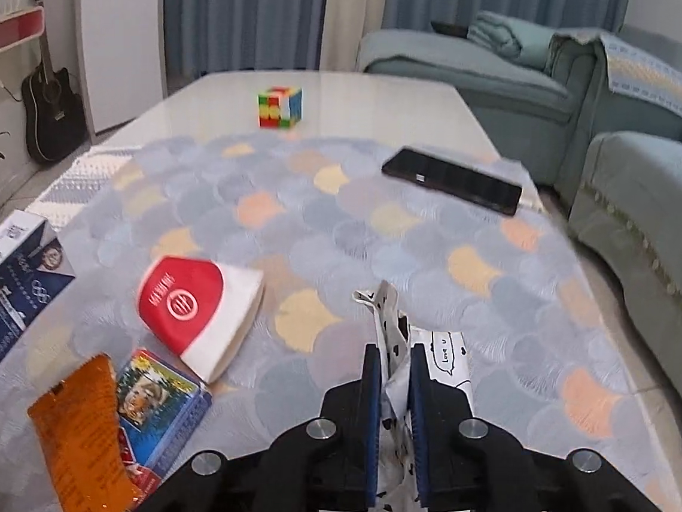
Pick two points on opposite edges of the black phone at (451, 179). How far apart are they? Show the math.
Actual span ≈ 16.3 cm
Edges: (390, 159), (518, 201)
Apparent span = √((518 − 390)² + (201 − 159)²) = 135 px
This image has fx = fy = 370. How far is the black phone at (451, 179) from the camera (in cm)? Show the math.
Depth = focal length × actual span ÷ apparent span = 370 × 16.3 ÷ 135 = 44.7 cm
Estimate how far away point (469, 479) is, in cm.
6.5
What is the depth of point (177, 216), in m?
0.318
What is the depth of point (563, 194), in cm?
120.6
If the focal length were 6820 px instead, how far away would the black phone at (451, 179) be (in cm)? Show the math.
Depth = focal length × actual span ÷ apparent span = 6820 × 16.3 ÷ 135 = 823.5 cm
